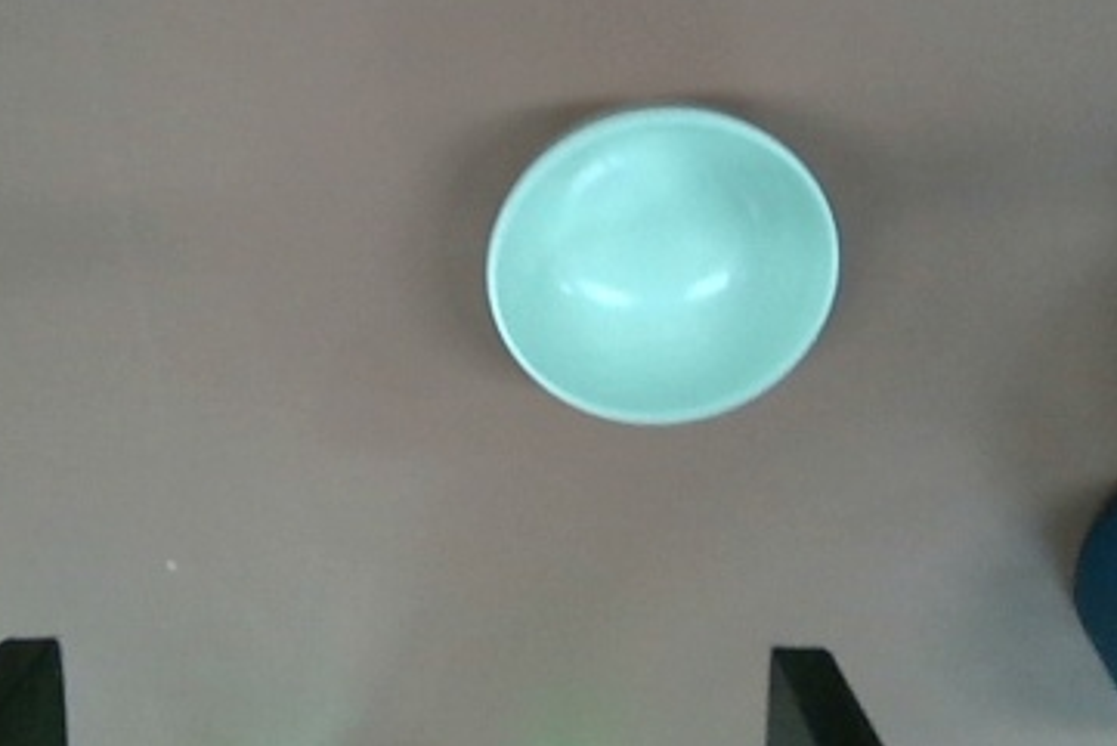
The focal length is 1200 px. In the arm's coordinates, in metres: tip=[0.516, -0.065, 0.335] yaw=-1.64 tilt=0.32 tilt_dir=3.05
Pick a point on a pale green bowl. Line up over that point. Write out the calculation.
Pale green bowl: pixel (666, 249)
Spot straight below the gripper: (472, 20)
Error right in the picture ≈ 0.080 m
Error up in the picture ≈ -0.097 m
Picture right, in the arm's axes = (cos(yaw), sin(yaw)) = (cos(-1.64), sin(-1.64)) = (-0.069, -0.998)
Picture up, in the arm's axes = (-sin(yaw), cos(yaw)) = (0.998, -0.069)
Move = error right × picture right + error up × picture up = 0.080 × (-0.069, -0.998) + (-0.097) × (0.998, -0.069) = (-0.102, -0.073) m
New position = tip + move = (0.516, -0.065) + (-0.102, -0.073) = (0.414, -0.138) m
Length of the move = √((-0.102)² + (-0.073)²) = 0.125 m
Lined up to begin with (within 0.02 m)? 0.125 ≥ 0.02, so no
